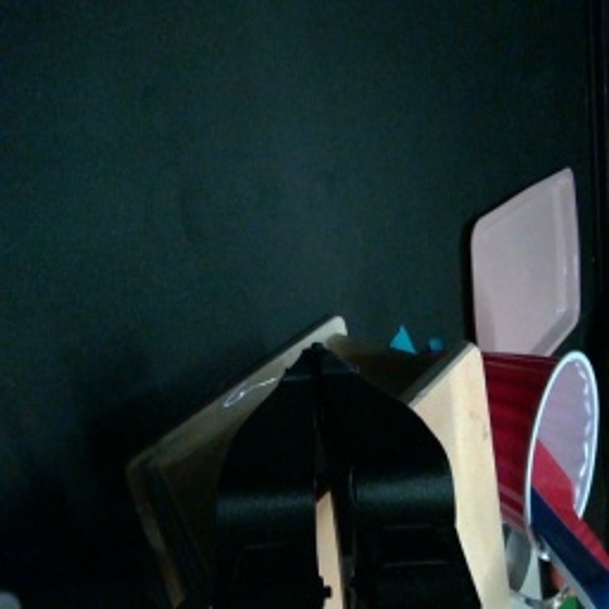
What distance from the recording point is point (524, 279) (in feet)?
1.378

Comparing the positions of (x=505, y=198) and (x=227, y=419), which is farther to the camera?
(x=505, y=198)

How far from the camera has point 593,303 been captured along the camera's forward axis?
53.9 centimetres

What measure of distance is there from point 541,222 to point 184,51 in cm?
41.6

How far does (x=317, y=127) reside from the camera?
0.255 m

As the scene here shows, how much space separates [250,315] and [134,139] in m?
0.099

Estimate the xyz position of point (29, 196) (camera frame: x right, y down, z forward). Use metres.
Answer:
(-0.127, -0.038, 0.170)

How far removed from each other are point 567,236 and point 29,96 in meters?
0.557

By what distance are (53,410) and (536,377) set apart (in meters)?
0.306

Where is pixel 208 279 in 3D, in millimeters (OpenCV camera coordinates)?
(-57, -12, 220)

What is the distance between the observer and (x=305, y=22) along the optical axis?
24.5cm

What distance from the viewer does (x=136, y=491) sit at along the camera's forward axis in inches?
7.58

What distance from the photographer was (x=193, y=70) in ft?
0.682

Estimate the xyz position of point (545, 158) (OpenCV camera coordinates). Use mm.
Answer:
(284, -130, 433)

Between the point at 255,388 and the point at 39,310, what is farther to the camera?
the point at 255,388

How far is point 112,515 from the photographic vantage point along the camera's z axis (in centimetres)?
19.7

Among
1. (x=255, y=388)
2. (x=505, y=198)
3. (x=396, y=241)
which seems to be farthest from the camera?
(x=505, y=198)

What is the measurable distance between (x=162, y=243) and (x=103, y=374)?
60 millimetres

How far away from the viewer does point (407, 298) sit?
1.033 feet

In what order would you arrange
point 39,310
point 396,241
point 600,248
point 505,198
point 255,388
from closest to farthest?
point 39,310, point 255,388, point 396,241, point 505,198, point 600,248

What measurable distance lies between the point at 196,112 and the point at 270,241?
0.233 feet

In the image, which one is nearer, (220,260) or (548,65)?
(220,260)

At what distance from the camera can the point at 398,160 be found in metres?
0.299
